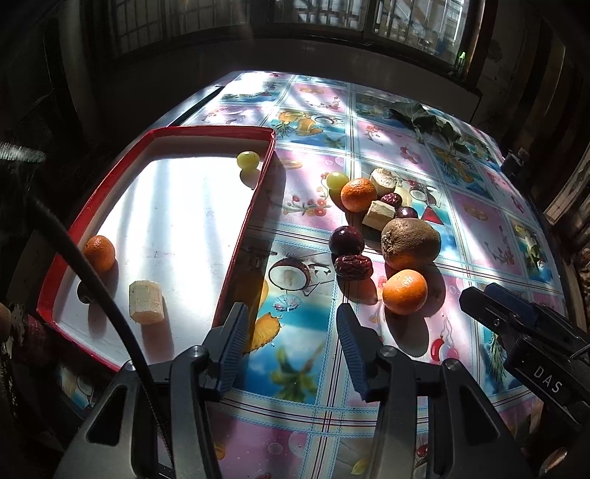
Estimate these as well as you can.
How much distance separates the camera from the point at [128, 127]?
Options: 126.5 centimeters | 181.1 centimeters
126.5 centimeters
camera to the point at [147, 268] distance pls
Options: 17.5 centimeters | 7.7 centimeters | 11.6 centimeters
17.5 centimeters
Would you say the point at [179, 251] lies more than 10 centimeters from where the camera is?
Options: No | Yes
Yes
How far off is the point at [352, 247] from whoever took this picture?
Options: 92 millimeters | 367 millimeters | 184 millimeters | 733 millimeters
184 millimeters
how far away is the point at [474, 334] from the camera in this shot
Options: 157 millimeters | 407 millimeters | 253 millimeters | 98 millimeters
157 millimeters
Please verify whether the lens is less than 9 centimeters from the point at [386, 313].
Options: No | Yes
No
